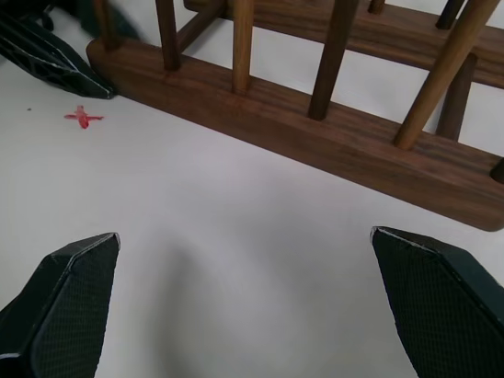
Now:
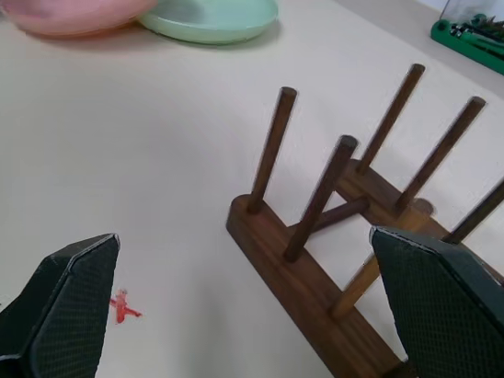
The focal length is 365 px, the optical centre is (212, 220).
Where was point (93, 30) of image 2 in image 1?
out of view
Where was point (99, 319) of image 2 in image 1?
on the gripper
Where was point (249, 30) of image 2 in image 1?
out of view
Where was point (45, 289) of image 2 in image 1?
on the gripper
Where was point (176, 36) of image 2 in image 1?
out of view
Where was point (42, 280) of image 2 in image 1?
on the gripper
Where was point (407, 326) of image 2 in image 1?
on the gripper
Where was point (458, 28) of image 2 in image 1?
out of view
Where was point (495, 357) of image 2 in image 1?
on the gripper
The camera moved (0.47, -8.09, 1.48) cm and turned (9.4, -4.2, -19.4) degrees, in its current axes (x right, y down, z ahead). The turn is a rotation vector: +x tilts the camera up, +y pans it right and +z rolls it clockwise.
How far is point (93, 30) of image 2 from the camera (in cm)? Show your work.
Match in image 1: out of view, so can't triangulate
Depth by eye: about 35.5 cm
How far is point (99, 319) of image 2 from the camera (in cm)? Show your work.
Match in image 1: it moves with the camera, so can't triangulate
Depth by eye: about 8.6 cm
